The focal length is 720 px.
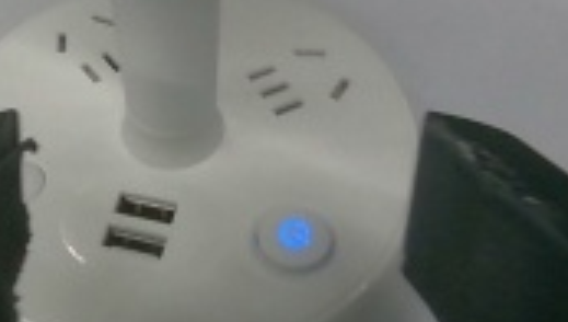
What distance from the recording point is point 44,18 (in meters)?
0.187

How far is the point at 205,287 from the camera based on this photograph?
0.146 metres

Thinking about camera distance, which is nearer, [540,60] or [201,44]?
[201,44]

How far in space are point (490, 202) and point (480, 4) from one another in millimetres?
176

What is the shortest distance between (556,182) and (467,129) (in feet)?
0.050

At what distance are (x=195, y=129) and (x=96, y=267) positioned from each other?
37mm

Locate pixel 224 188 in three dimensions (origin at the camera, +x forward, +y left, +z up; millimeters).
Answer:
(159, 14, -6)

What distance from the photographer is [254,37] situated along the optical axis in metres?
0.188

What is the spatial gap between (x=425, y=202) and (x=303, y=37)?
0.322 ft

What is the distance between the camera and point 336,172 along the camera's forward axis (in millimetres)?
165

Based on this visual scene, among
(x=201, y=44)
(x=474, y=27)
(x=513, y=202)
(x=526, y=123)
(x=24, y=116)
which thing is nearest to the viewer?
(x=513, y=202)

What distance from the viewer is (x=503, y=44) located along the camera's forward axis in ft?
0.781

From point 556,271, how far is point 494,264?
0.034ft

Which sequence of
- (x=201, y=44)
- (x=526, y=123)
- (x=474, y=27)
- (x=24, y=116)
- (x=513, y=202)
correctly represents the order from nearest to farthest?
(x=513, y=202) → (x=201, y=44) → (x=24, y=116) → (x=526, y=123) → (x=474, y=27)

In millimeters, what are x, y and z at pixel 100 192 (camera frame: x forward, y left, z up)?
(156, 41, -7)

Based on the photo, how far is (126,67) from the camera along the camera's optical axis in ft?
0.473

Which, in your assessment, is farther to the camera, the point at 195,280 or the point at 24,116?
the point at 24,116

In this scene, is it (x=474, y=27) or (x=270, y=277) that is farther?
(x=474, y=27)

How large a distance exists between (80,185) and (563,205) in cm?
10.5

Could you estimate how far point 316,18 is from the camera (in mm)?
196

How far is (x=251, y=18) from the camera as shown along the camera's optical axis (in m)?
0.193

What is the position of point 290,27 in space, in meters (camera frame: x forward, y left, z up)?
(0.192, -0.001, 0.035)

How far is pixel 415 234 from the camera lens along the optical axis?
4.08 inches
